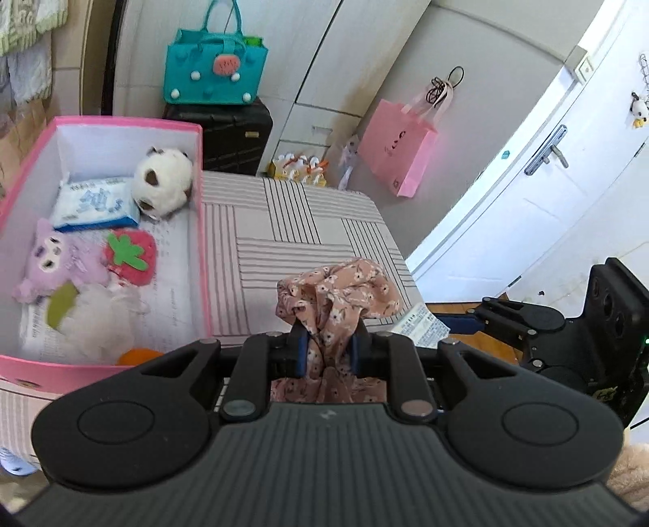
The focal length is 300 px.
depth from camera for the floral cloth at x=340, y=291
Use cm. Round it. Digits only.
14

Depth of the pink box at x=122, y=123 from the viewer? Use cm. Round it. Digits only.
28

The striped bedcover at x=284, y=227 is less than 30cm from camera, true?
No.

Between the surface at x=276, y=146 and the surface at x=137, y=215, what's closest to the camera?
surface at x=137, y=215

